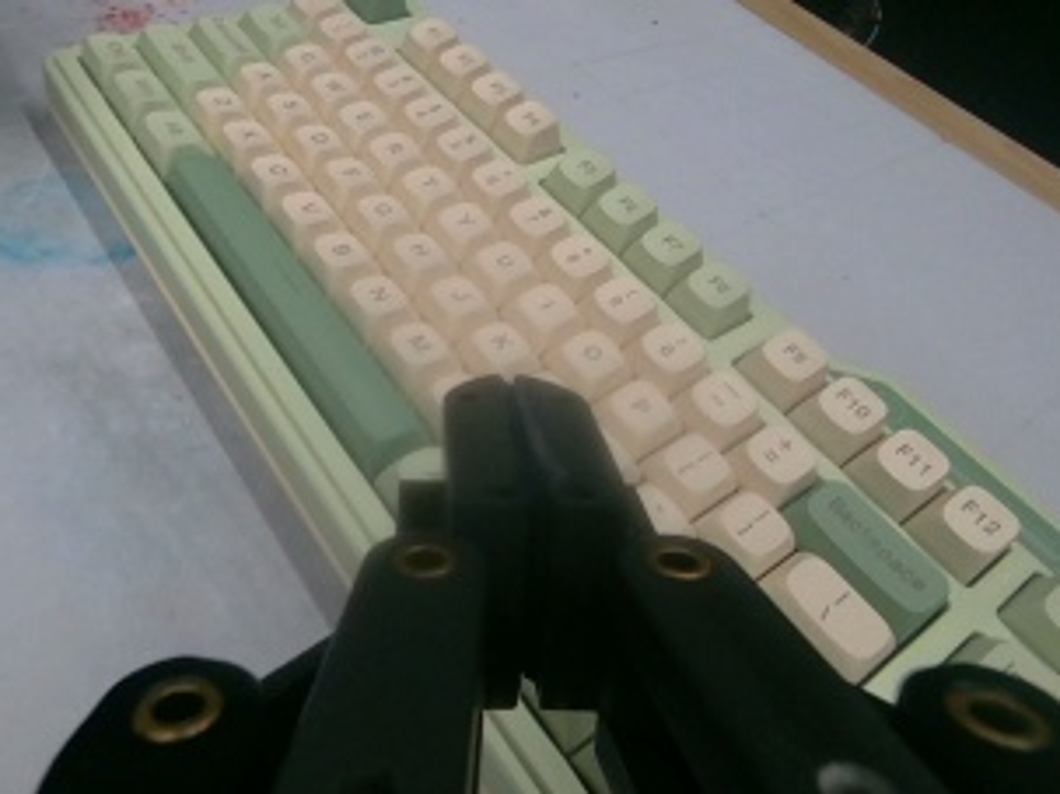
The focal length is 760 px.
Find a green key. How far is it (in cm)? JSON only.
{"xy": [369, 410], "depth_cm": 17.5}
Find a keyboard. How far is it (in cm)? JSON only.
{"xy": [400, 246], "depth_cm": 20.9}
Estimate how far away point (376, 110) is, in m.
0.245
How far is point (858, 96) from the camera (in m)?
0.390
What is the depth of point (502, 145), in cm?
24.8
